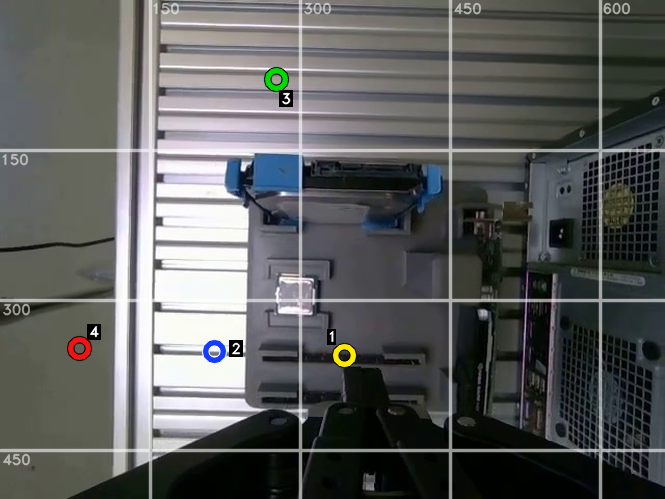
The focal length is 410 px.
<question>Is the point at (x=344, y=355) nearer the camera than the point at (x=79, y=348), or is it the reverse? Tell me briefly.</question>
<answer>The point at (x=344, y=355), I think.</answer>
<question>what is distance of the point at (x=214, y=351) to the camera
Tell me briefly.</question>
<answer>38.0 cm or so.</answer>
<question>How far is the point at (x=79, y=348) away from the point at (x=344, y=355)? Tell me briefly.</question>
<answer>Close to 114.3 cm.</answer>
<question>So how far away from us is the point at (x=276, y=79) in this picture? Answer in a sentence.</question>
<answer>Its depth is about 37.7 cm.</answer>
